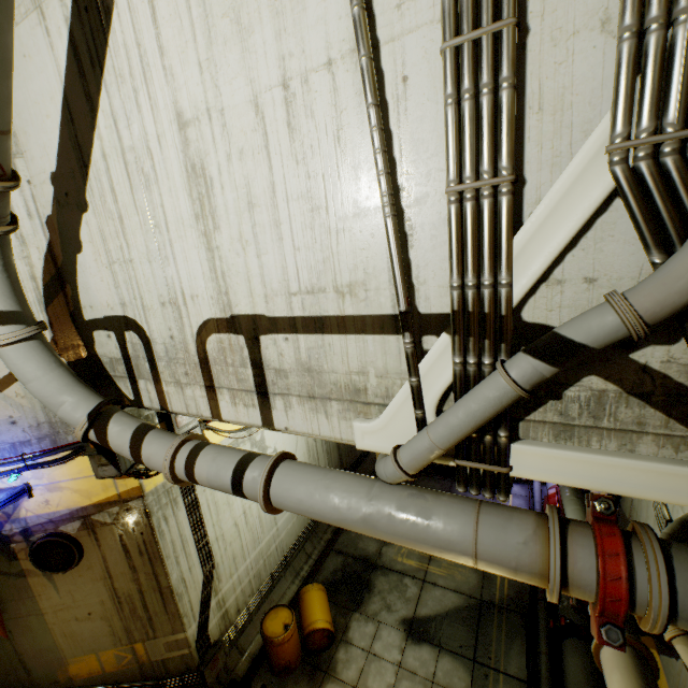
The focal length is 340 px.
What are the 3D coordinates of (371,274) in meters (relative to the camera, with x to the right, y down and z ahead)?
(0.24, -0.60, 2.97)

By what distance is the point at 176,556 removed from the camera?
6801mm

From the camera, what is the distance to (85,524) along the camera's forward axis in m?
6.16

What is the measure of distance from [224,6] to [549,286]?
347 cm

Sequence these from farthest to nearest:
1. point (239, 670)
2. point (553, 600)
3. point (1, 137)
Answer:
point (239, 670) > point (1, 137) > point (553, 600)

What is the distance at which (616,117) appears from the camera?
6.30 feet

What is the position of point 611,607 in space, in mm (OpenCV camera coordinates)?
(1691, 1671, 2178)

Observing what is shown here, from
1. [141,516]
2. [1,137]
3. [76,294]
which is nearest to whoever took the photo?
[1,137]

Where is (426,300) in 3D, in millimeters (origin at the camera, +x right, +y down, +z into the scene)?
(674, -357, 2818)

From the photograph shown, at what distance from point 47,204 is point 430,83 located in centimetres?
532

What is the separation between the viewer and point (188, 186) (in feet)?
11.8

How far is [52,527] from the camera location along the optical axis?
19.9 ft

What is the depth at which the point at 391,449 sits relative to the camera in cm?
304

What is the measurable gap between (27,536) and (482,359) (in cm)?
815

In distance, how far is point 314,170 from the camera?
2.93 meters

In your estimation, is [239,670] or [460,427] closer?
[460,427]

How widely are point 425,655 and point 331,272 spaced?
943 cm

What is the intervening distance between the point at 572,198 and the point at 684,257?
666mm

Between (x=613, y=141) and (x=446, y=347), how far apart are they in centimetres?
159

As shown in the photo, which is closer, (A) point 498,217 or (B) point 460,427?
(A) point 498,217

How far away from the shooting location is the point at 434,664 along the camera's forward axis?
7754mm

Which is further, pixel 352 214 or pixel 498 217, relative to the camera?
pixel 352 214

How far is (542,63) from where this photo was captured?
82.4 inches
